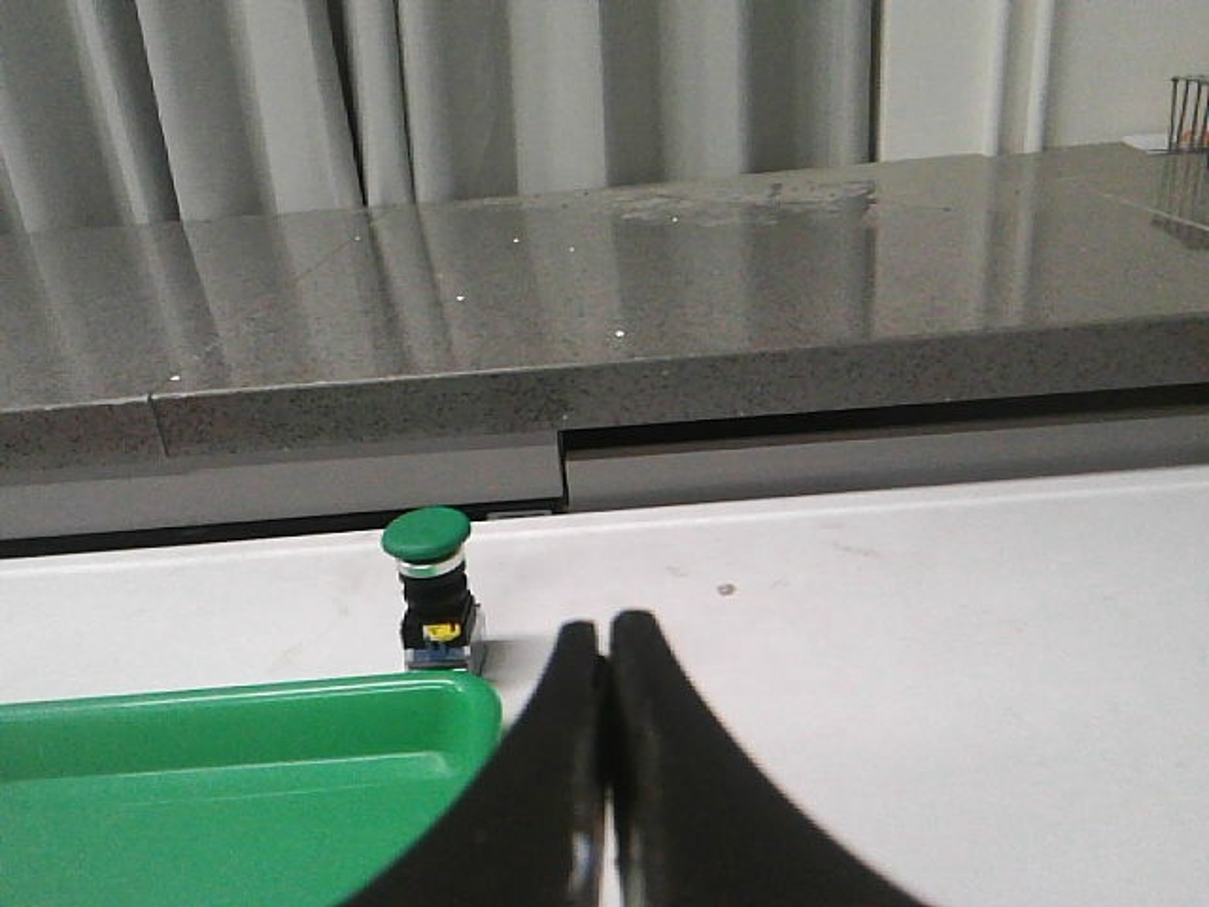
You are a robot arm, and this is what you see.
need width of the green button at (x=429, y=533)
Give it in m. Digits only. 0.037
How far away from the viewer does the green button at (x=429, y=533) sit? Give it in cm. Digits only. 39.7
